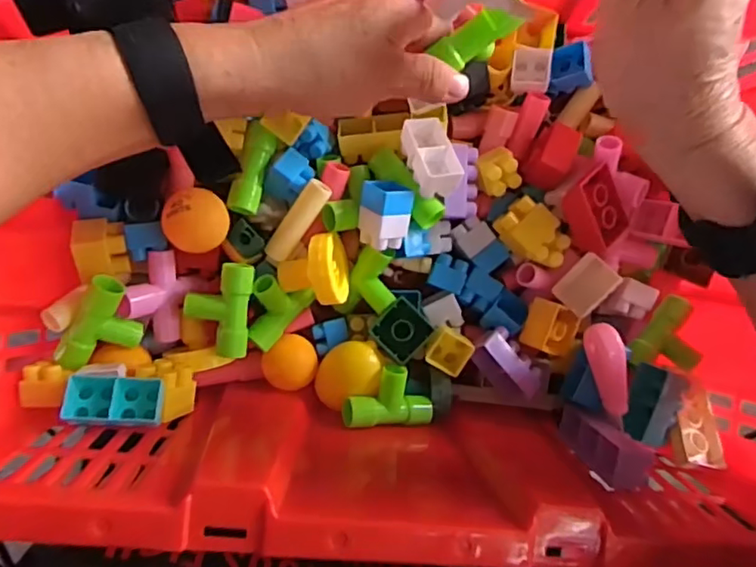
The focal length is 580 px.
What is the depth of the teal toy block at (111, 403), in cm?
31.7
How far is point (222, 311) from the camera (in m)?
0.350
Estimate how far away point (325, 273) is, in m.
0.356
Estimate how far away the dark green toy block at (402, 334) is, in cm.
37.9
